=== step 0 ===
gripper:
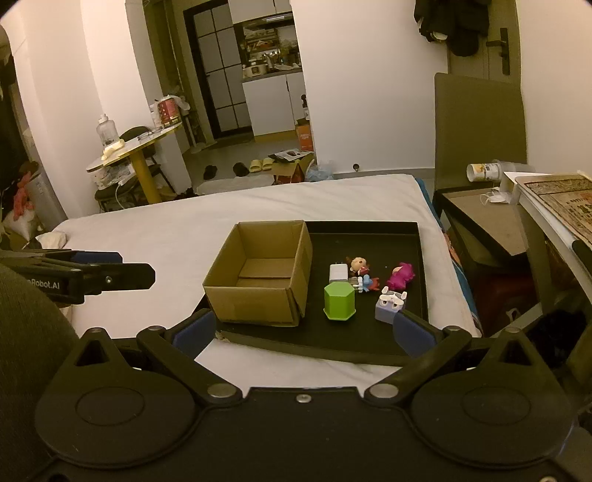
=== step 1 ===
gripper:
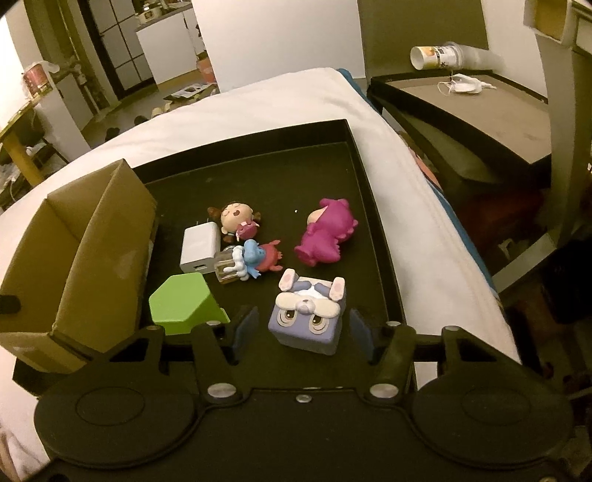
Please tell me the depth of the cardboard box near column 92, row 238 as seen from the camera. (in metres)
Around 0.17 m.
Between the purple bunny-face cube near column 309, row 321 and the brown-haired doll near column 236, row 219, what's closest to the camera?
The purple bunny-face cube.
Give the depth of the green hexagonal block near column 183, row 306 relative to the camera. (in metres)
Around 0.17 m.
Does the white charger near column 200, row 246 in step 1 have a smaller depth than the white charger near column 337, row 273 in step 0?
Yes.
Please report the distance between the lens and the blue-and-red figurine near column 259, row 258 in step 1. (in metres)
Around 0.23 m.
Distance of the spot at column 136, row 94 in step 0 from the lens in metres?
Around 1.50 m.
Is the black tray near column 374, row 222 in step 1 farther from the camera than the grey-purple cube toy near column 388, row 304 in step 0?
No.
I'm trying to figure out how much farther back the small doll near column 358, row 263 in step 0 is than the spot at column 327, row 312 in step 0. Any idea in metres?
Around 0.07 m.
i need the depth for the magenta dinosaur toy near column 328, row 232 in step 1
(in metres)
Around 0.22 m.
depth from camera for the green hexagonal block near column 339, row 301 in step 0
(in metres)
Around 0.44 m.
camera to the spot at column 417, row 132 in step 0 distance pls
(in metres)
Around 1.58 m.
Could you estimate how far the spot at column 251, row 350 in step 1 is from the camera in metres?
Around 0.20 m.
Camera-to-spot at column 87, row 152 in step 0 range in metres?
Around 1.49 m.
